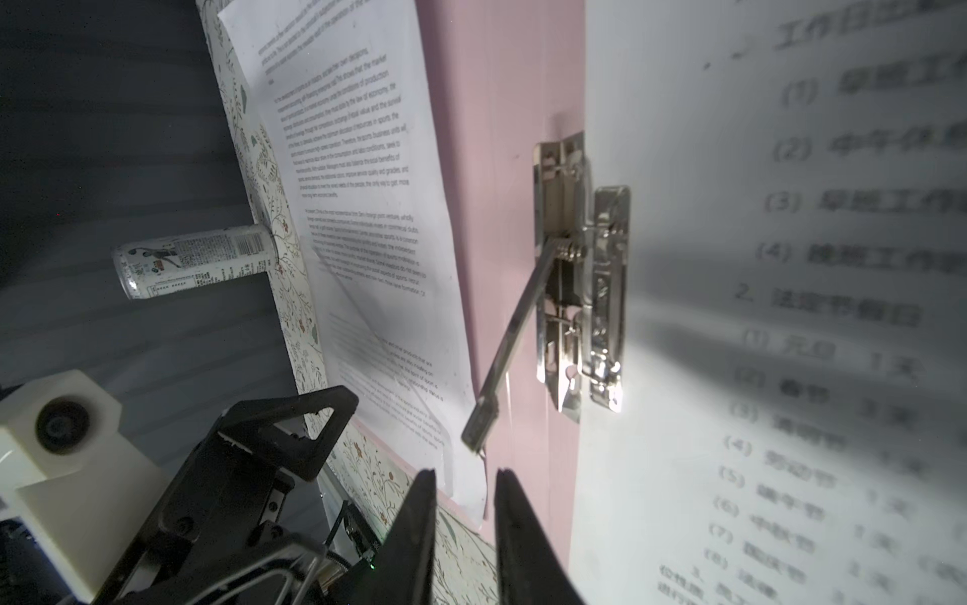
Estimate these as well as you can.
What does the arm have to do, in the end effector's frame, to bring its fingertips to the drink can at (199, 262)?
left 0.292 m; down 0.052 m; forward 0.295 m
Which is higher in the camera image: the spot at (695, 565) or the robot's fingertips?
the robot's fingertips
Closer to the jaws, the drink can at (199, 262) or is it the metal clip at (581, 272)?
metal clip
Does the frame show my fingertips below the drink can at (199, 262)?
yes
